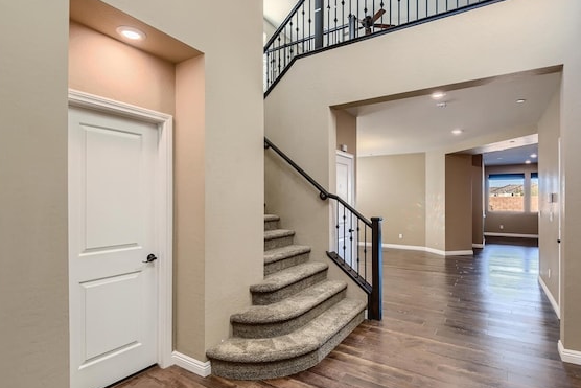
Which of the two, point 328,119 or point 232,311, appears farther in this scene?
point 328,119

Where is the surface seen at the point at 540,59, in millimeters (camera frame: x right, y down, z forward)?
(2243, -1205, 2534)

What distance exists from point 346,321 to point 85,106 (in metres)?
2.80

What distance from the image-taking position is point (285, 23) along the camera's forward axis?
4.41 m

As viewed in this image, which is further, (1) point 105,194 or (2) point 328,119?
(2) point 328,119

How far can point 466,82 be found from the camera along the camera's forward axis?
9.39ft

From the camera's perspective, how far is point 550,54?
250 cm

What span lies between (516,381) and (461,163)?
6331 mm

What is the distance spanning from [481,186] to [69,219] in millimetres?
9860

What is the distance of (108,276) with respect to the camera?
2.19m

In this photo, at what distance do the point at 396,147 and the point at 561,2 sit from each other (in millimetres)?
5245

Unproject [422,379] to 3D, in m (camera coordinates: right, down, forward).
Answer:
(1.02, 1.43, 2.20)

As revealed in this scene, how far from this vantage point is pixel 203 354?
2.34 metres

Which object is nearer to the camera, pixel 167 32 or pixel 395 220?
pixel 167 32

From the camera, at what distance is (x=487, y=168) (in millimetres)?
11045

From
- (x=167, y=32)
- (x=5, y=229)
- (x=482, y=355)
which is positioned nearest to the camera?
(x=5, y=229)

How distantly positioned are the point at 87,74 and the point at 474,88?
396 centimetres

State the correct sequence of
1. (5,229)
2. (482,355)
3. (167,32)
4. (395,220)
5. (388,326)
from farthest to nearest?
(395,220) → (388,326) → (482,355) → (167,32) → (5,229)

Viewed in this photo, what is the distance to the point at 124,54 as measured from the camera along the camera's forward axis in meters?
2.23

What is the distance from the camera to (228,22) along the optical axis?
258 centimetres

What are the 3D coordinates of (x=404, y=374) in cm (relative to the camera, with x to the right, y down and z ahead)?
(91, 143, 226)

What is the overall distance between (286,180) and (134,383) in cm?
259

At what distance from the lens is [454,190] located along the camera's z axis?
7335mm
